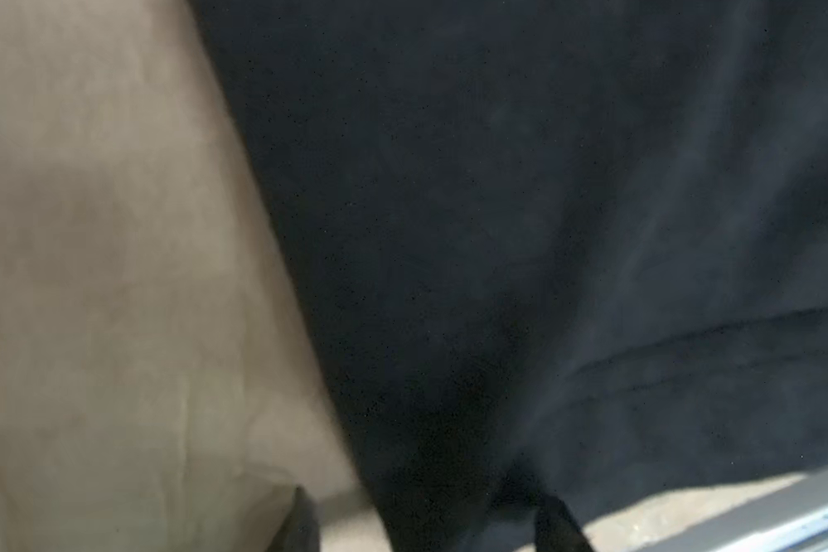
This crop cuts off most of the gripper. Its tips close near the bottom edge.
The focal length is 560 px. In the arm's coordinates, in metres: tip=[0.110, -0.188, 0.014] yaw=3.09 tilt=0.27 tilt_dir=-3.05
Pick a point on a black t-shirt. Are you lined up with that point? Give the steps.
Black t-shirt: at (731, 52)
Spot straight below the gripper: (426, 526)
Error right in the image: about 0.037 m
Error up in the image: about 0.073 m
Image right, in the arm's axes = (cos(yaw), sin(yaw)) = (cos(3.09), sin(3.09)) = (-0.999, 0.052)
Image up, in the arm's axes = (-sin(yaw), cos(yaw)) = (-0.052, -0.999)
Move = error right * image right + error up * image up = 0.037 * (-0.999, 0.052) + 0.073 * (-0.052, -0.999) = (-0.041, -0.071) m
Goal = tip + move = (0.110, -0.188) + (-0.041, -0.071) = (0.069, -0.259) m
Distance to move = sqrt((-0.041)^2 + (-0.071)^2) = 0.082 m
Lined up (within 0.02 m)? 0.082 >= 0.02, so no
